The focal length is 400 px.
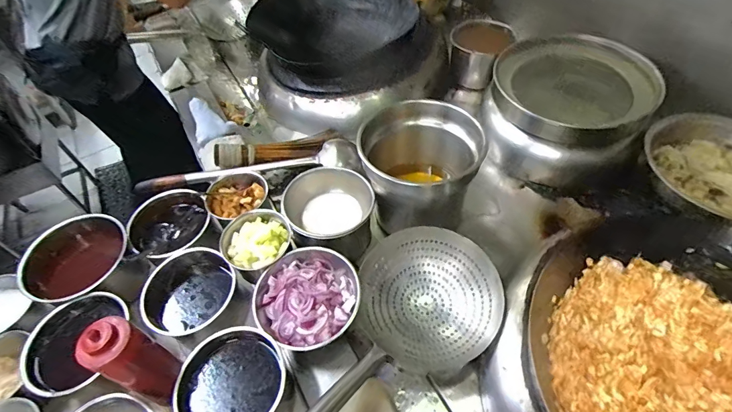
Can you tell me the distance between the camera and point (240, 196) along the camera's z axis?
0.809m

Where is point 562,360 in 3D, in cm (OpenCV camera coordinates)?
(25.8, 20.3, 52.3)

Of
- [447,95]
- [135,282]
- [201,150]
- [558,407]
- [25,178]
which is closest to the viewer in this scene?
[558,407]

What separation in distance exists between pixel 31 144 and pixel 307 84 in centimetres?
145.2

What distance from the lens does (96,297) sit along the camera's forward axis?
2.269 feet

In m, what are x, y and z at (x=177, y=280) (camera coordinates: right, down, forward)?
(-0.351, 0.139, 0.742)

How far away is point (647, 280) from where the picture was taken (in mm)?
577

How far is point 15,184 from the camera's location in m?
1.668

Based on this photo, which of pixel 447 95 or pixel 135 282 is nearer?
pixel 135 282

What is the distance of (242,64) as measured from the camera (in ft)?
4.258

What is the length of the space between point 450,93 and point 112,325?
962mm

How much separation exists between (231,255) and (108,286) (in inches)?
8.64

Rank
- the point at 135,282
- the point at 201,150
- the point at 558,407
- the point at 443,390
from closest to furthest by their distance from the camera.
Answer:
the point at 558,407 < the point at 443,390 < the point at 135,282 < the point at 201,150

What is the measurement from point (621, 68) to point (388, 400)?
83.5 centimetres

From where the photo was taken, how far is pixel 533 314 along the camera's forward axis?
0.562 m

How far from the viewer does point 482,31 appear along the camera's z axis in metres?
1.073

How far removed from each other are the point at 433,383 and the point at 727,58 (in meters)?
0.936

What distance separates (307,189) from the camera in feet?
2.719

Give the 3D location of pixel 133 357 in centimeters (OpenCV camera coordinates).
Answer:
(-35.6, 23.1, 60.8)

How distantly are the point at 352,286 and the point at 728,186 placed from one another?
0.777m

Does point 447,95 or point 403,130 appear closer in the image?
point 403,130

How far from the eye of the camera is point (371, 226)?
2.747ft

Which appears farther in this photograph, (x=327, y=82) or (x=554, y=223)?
(x=327, y=82)
